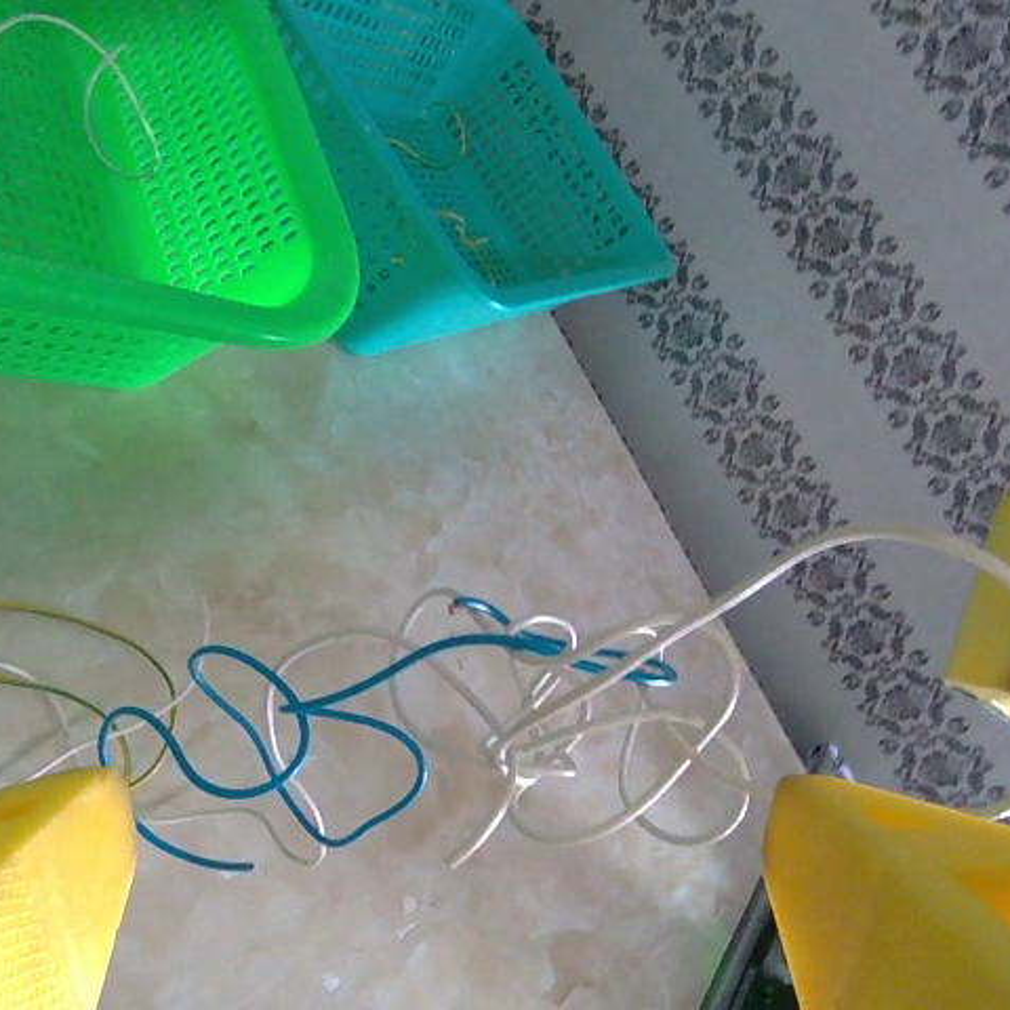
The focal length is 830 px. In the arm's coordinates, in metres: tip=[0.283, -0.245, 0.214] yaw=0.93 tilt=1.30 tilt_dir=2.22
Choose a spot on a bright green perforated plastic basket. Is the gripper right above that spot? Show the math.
Bright green perforated plastic basket: at (28, 261)
Where the gripper would land: left of the picture
Offset right in the picture ≈ -0.063 m (as if seen from straight overhead; perspective puts the point's pixel right of the landing spot)
Offset up in the picture ≈ 0.154 m
Picture right, in the arm's axes = (cos(yaw), sin(yaw)) = (cos(0.93), sin(0.93)) = (0.598, 0.802)
Picture up, in the arm's axes = (-sin(yaw), cos(yaw)) = (-0.802, 0.598)
Move = offset right · picture right + offset up · picture up = -0.063 · (0.598, 0.802) + 0.154 · (-0.802, 0.598) = (-0.161, 0.042) m
Target = tip + move = (0.283, -0.245) + (-0.161, 0.042) = (0.122, -0.203) m
Length of the move = √((-0.161)² + 0.042²) = 0.166 m
Lined up (within 0.02 m)? 0.166 ≥ 0.02, so no
